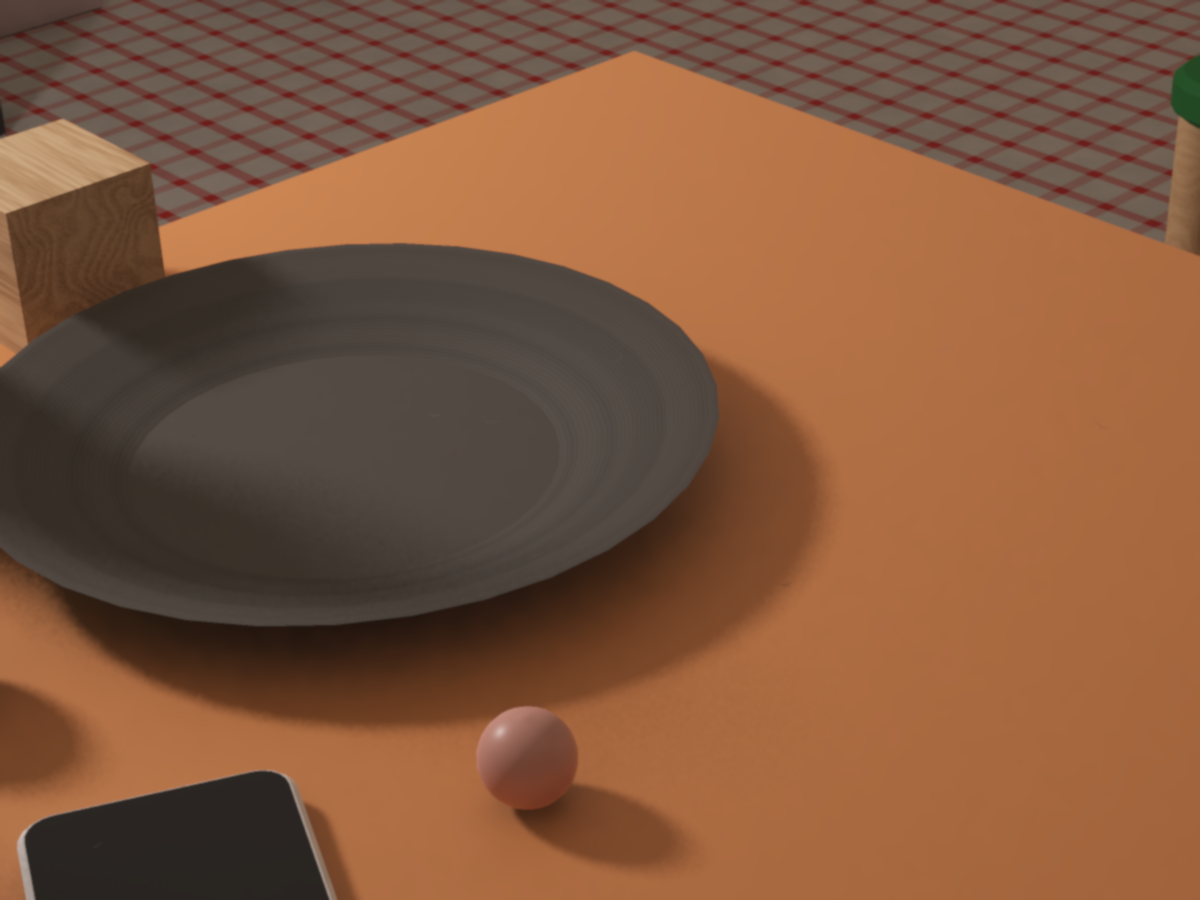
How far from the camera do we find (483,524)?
714 mm

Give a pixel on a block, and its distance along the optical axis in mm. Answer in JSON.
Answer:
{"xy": [70, 227], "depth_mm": 808}

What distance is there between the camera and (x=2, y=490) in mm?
710

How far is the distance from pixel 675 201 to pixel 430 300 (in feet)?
0.455

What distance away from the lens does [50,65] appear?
111.96 inches

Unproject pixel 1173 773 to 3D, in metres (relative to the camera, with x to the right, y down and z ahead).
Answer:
(0.149, 0.084, 0.610)

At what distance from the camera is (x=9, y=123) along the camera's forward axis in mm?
2691

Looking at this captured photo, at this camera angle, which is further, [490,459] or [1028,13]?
[1028,13]

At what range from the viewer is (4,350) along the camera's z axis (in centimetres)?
82.7

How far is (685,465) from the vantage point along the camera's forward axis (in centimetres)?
70.6

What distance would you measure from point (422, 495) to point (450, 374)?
0.077m

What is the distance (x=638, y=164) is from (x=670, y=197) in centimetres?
3.5

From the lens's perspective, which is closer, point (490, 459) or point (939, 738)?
point (939, 738)

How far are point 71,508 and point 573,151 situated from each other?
322 mm

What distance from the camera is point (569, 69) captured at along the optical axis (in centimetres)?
279.0

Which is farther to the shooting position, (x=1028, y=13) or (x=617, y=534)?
(x=1028, y=13)

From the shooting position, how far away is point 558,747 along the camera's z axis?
0.592 m

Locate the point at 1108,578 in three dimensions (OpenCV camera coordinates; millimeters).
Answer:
(149, 38, 687)
